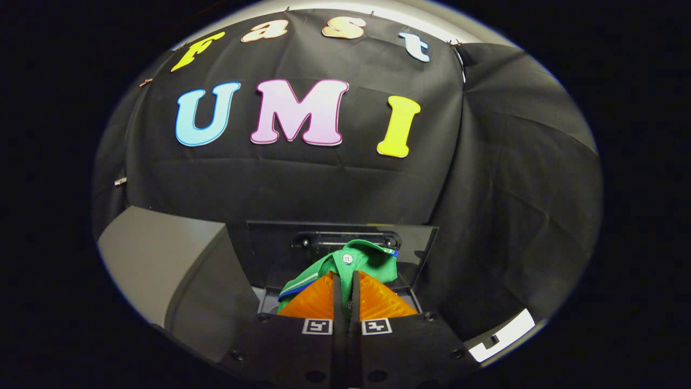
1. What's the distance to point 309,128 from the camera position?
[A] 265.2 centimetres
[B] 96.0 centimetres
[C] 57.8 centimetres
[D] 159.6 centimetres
[C] 57.8 centimetres
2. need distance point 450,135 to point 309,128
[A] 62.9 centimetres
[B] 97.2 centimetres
[A] 62.9 centimetres
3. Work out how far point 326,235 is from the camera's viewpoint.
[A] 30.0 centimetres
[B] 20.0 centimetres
[A] 30.0 centimetres
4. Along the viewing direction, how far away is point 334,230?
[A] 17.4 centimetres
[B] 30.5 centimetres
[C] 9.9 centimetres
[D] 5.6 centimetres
[B] 30.5 centimetres
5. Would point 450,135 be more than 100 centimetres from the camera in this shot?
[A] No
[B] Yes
[A] No
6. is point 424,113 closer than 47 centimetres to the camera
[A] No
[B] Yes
[A] No
